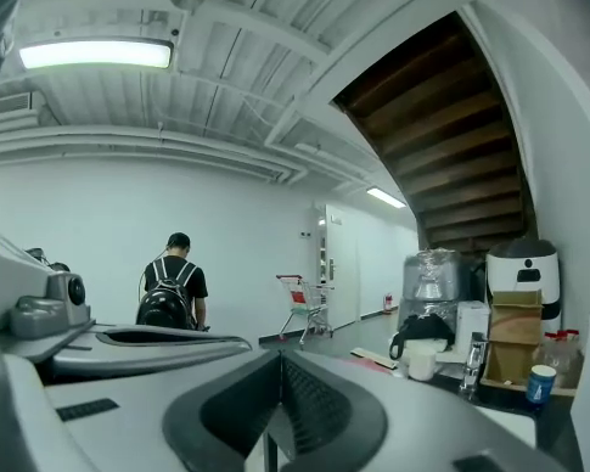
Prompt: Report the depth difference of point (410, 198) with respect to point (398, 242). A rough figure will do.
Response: -2.4 m.

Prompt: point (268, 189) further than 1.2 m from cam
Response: Yep.

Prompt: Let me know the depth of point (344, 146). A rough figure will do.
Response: 2.3 m.

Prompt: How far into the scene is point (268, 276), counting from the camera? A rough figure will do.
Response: 2.3 m.

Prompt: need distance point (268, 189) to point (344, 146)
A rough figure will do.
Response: 1.2 m.

